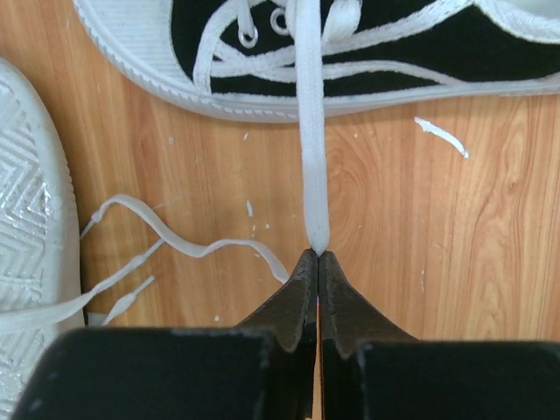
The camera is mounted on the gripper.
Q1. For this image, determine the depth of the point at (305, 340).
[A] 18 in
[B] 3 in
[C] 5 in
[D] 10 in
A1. [B]

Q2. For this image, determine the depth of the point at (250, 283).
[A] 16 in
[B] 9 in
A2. [B]

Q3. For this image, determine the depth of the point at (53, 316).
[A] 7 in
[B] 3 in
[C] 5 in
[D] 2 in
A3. [A]

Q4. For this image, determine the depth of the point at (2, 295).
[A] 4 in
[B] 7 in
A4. [B]

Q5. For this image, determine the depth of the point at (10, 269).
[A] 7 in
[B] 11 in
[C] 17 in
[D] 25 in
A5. [A]

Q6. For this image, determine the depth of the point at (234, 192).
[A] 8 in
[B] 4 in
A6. [A]

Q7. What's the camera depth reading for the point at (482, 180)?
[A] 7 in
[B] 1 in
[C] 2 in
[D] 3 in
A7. [A]

